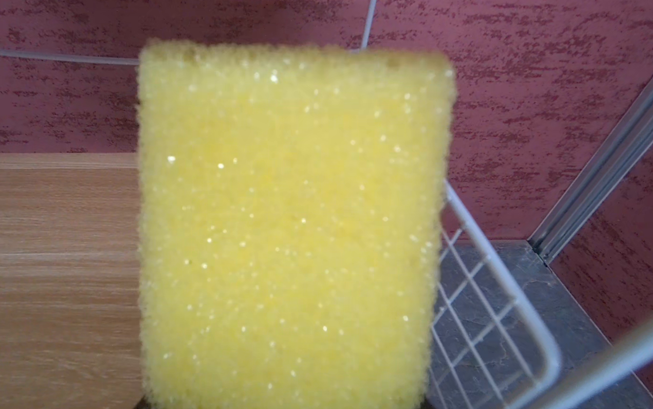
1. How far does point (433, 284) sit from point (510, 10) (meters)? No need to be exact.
0.42m.
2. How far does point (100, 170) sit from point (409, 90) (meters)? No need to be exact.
0.23m.
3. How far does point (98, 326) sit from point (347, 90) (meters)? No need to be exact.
0.15m.
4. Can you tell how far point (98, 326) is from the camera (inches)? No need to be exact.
5in.
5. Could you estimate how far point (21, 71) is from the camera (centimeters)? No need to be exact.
31cm.
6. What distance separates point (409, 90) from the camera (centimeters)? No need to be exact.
6cm.
